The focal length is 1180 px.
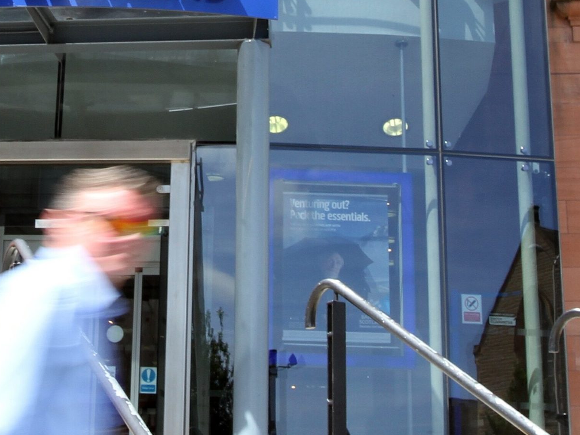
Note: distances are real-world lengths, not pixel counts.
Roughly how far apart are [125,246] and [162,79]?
20.2 feet

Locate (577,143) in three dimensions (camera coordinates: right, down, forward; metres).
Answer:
(2.59, -0.68, 10.97)

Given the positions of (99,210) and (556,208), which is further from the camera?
(556,208)

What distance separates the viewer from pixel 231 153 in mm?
8895

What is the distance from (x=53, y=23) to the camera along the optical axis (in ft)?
26.6

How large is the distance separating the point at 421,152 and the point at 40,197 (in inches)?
120

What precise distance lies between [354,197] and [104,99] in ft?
7.14

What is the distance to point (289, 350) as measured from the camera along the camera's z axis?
834cm

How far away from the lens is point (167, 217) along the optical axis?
8918 mm

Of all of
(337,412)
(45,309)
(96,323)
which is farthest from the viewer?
(337,412)

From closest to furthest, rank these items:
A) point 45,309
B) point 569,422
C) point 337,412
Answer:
point 45,309
point 337,412
point 569,422

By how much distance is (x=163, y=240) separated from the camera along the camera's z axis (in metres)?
8.95

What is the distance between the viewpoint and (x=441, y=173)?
8.75 m

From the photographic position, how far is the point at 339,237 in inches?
338

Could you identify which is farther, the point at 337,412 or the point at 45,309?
the point at 337,412

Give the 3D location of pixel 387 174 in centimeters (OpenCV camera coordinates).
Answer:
(70, -32, 872)

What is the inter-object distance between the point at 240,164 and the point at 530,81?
2.55 m

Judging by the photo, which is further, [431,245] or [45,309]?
[431,245]

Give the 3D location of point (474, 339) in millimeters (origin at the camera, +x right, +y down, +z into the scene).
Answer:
(1304, 867, 8651)

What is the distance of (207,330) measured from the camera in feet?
28.0

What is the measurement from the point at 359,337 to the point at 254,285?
1159 millimetres

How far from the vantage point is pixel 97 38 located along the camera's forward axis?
8184mm

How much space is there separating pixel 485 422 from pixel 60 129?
12.8 ft
